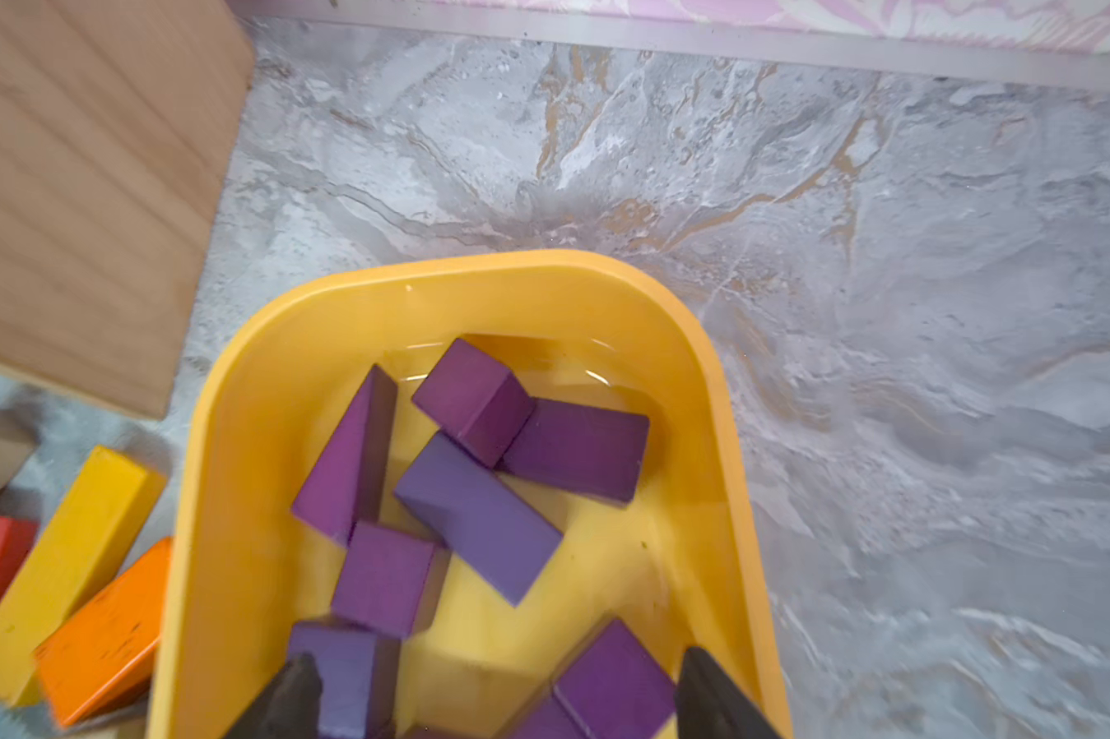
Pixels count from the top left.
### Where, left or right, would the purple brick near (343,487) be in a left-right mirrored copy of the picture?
right

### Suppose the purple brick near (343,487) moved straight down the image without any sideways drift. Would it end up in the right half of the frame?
no

